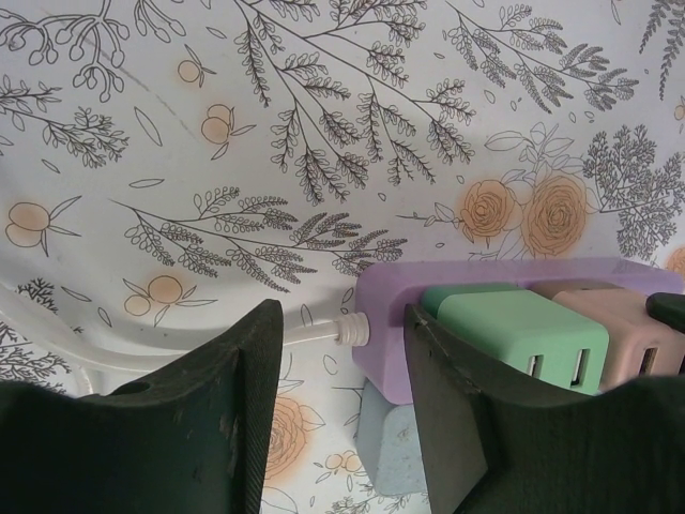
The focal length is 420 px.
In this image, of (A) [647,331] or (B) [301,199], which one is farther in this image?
(B) [301,199]

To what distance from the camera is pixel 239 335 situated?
10.8 cm

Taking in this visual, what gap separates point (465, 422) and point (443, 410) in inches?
0.61

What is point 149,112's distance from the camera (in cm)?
13.9

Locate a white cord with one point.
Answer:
(316, 331)

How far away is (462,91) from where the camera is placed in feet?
0.573

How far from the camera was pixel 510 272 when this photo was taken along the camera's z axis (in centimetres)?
17.7

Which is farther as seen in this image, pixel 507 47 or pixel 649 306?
pixel 507 47

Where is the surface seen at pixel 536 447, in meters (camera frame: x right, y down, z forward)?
(0.024, 0.023, 0.050)

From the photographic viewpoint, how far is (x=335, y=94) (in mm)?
158

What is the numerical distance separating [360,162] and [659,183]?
0.175m

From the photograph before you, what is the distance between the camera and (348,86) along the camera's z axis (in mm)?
159

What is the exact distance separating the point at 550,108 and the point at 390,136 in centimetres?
8.2

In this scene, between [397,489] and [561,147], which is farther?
[561,147]

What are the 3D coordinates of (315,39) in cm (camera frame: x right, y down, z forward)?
(-0.8, -7.9, 15.1)

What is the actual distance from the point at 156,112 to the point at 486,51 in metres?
0.133

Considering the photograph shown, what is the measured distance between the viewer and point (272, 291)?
0.548 feet

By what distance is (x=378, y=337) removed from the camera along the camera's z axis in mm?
161
